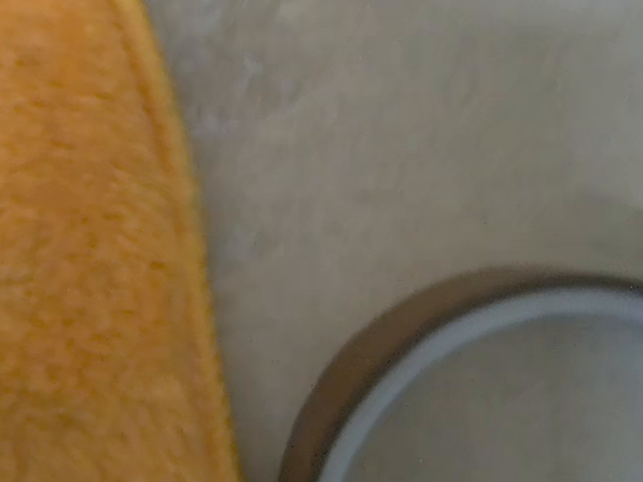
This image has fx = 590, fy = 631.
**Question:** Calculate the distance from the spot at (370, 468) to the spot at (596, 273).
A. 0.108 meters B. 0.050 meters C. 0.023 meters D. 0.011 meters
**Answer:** B.

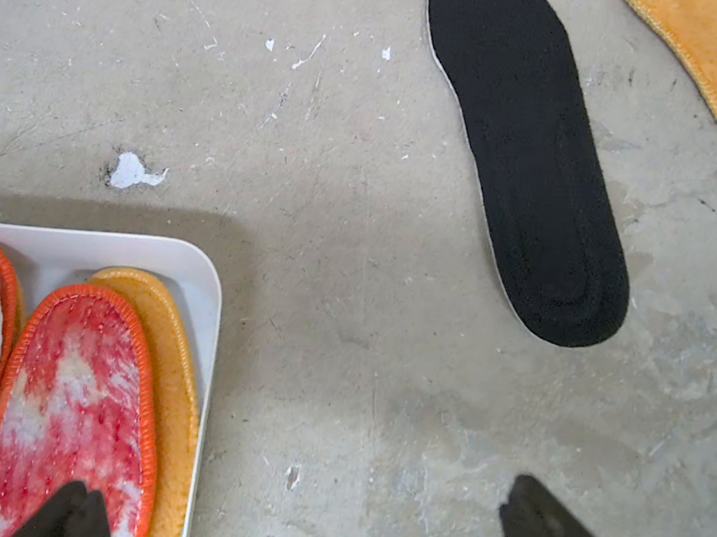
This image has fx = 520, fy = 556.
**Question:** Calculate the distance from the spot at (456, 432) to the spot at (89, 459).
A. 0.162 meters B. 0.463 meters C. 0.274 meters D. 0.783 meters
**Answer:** A.

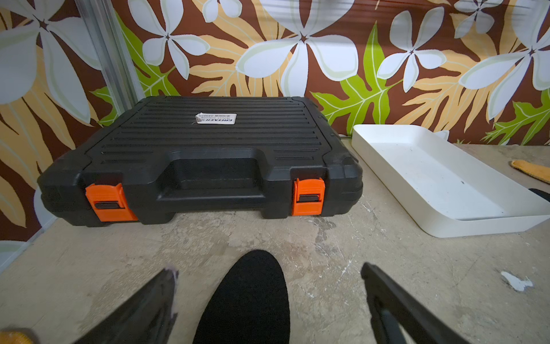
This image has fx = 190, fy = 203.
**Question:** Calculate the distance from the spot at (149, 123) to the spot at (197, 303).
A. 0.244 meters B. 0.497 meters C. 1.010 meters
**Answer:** A.

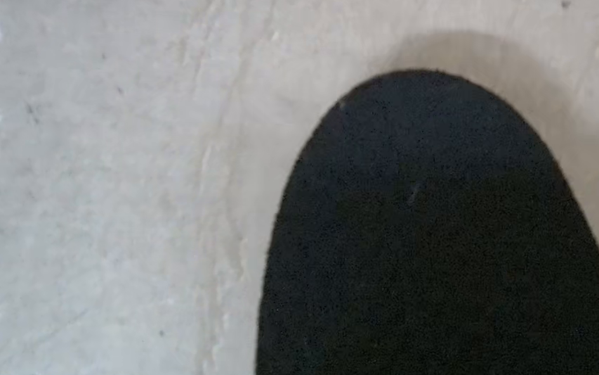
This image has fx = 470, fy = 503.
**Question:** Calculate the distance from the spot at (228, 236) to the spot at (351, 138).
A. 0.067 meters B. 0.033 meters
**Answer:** B.

